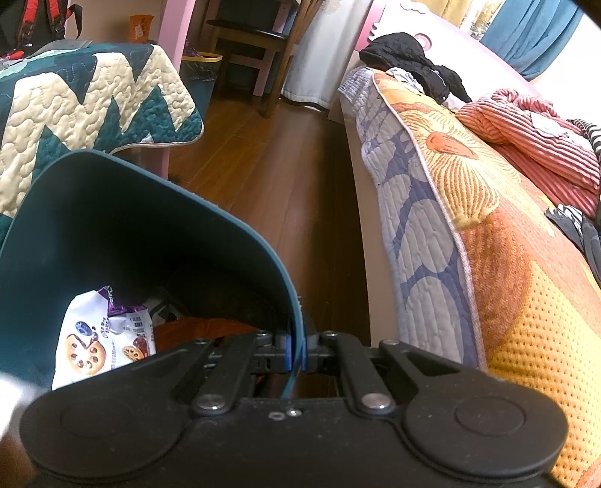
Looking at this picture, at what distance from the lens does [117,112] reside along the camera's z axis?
341mm

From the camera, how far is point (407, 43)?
0.961 m

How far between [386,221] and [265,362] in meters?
0.314

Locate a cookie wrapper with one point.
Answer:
[101, 338]

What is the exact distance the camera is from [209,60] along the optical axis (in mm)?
758

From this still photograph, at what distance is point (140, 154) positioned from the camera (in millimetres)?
523

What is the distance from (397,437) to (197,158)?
0.905 m

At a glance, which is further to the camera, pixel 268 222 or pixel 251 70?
pixel 251 70

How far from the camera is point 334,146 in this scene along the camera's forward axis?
121.4cm

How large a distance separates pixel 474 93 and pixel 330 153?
1039mm

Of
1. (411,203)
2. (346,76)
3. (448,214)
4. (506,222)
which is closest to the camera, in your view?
(506,222)

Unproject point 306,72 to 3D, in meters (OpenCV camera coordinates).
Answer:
(0.065, -1.084, 1.400)

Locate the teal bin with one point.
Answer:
(112, 210)

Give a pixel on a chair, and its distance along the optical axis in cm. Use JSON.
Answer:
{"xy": [259, 45], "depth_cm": 98.8}

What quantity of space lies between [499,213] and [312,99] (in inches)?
64.48

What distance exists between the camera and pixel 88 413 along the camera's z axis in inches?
1.67

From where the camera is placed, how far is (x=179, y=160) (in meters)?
0.776

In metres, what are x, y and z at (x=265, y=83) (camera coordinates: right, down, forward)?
(-0.183, -1.034, 1.448)

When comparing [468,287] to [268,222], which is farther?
[268,222]

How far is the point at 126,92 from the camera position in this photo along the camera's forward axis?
338mm
